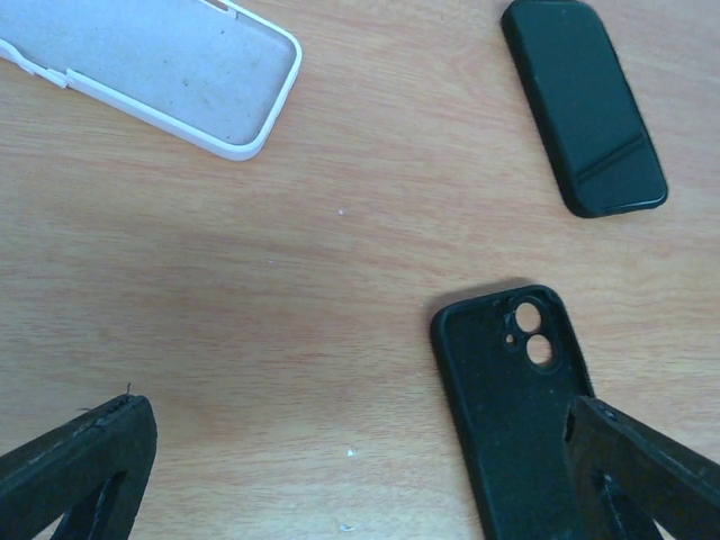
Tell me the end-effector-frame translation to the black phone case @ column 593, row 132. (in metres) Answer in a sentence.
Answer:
In gripper coordinates, the offset from the fingertips to the black phone case @ column 593, row 132 is 0.142 meters to the right, 0.029 meters up and 0.210 meters forward.
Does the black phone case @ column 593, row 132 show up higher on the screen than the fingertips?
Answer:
Yes.
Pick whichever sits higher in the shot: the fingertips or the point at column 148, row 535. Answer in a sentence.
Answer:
The fingertips are higher in the shot.
